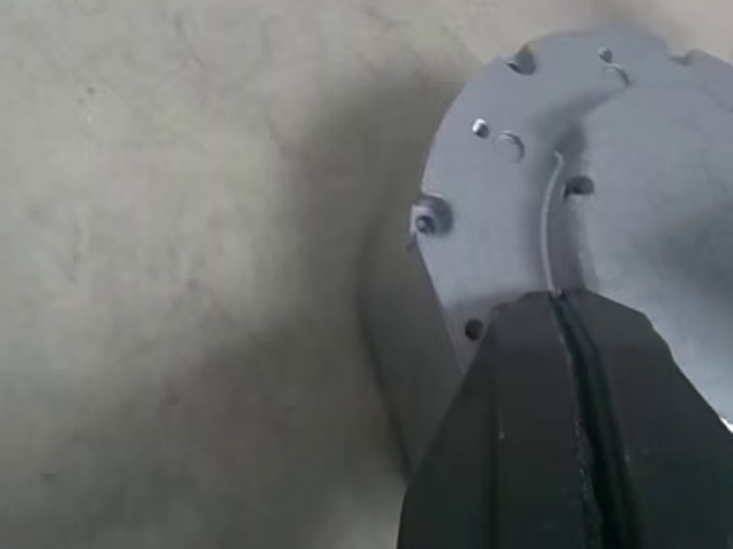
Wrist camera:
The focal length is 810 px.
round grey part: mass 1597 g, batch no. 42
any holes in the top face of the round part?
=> Yes, several
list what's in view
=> A round grey part, dark gripper jaws and a beige surface.
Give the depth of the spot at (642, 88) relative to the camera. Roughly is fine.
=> 0.13 meters
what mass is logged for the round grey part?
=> 1597 g
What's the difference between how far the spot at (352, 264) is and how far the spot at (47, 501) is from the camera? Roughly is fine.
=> 0.04 meters
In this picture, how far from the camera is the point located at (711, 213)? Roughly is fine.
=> 0.13 meters
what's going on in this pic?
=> Dark gripper jaws are positioned over a round grey part with holes and notches, sitting on a mottled beige surface.
